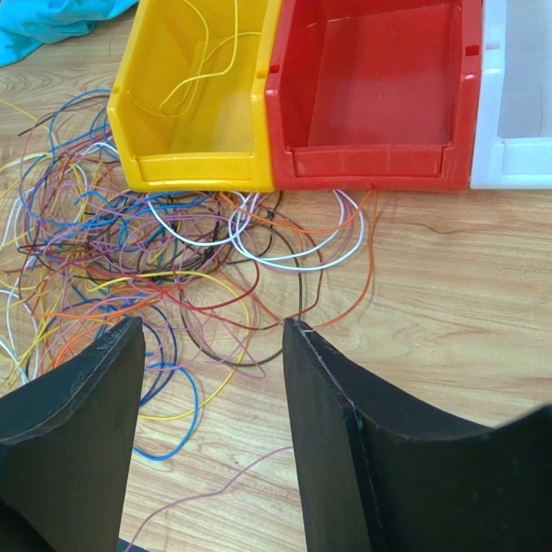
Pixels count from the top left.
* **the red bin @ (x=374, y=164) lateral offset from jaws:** right by 4 in
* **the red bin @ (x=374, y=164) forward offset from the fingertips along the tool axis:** 7 in
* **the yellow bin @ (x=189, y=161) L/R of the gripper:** left
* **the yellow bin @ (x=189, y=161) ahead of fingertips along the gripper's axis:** 8 in
